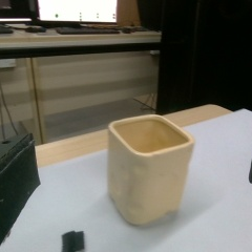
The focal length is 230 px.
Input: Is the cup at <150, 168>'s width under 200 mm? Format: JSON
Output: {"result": true}
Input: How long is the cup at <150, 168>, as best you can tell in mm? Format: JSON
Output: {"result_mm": 135}
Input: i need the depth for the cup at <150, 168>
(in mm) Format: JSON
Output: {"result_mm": 231}
